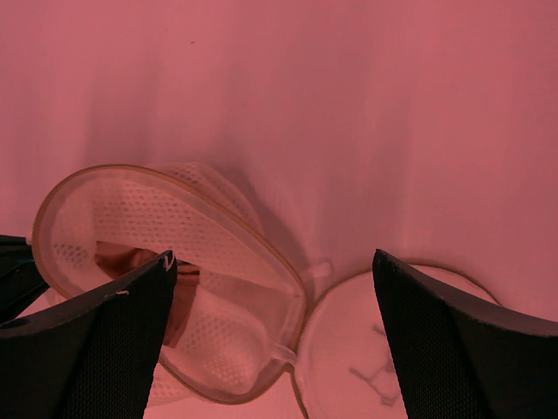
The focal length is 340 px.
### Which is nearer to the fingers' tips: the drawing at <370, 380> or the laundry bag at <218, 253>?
The laundry bag sits closer.

